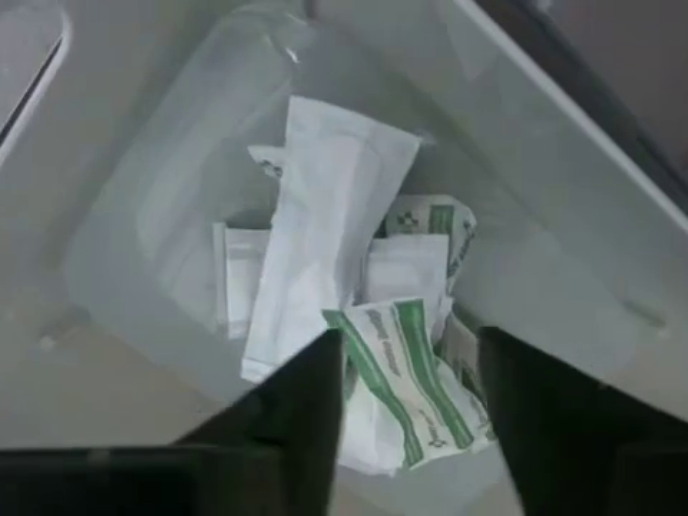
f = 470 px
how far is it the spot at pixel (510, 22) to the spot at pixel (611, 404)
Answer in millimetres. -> 109 millimetres.
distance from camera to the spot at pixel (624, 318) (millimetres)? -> 155 millimetres.
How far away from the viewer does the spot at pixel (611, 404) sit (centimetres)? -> 6.5 centimetres.
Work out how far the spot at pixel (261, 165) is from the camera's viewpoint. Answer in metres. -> 0.138 metres.
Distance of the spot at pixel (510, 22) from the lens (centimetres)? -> 12.9 centimetres.
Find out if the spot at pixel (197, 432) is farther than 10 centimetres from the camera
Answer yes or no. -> No.
